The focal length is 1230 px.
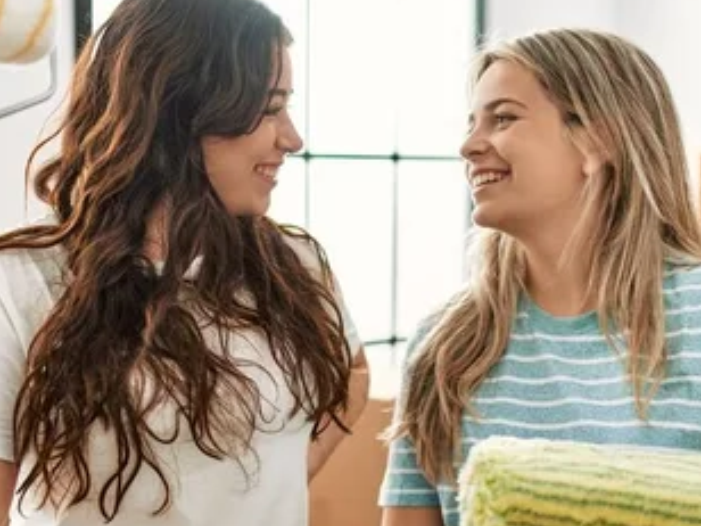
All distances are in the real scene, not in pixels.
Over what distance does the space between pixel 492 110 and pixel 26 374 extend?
493 millimetres

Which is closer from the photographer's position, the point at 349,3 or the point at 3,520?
the point at 3,520

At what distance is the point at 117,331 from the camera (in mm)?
1093

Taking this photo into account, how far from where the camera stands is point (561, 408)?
43.5 inches

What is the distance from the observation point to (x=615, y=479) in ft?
2.95

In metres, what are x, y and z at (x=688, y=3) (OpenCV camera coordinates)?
(0.91, -0.70, 3.34)

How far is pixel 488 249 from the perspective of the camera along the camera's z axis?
1.26 meters

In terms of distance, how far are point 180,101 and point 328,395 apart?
32 cm

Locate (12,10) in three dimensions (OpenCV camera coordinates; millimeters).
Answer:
(-234, -174, 863)

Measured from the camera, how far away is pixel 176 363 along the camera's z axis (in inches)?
43.4

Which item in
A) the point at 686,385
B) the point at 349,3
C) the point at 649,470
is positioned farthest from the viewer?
the point at 349,3

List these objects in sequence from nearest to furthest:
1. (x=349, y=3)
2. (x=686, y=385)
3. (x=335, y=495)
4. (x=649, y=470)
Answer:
1. (x=649, y=470)
2. (x=686, y=385)
3. (x=335, y=495)
4. (x=349, y=3)

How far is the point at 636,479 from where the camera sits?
90 centimetres

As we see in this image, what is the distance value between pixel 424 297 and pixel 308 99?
67 cm

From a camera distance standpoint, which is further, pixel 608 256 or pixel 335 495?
pixel 335 495

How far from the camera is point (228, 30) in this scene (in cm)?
117

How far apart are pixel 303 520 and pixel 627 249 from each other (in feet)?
1.33

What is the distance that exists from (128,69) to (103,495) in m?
0.39

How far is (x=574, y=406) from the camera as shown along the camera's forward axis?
1.10 m

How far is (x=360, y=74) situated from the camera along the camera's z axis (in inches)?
125

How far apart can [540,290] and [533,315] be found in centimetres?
3

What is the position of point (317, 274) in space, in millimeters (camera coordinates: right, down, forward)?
(-35, 12, 1306)

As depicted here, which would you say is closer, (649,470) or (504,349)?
(649,470)
